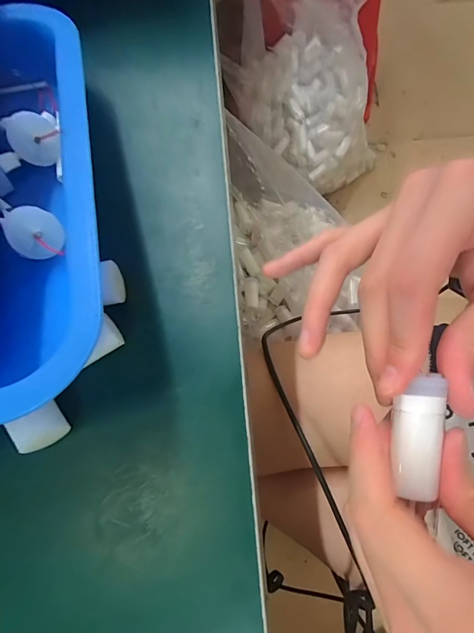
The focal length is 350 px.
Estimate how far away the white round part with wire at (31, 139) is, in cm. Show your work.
Edges: (6, 139), (60, 139)
Physical size ≈ 2.5 cm
Size in pixels = 60 - 6 = 54 px
Depth = focal length × physical size / size in pixels = 350 × 2.5 / 54 = 16.2 cm
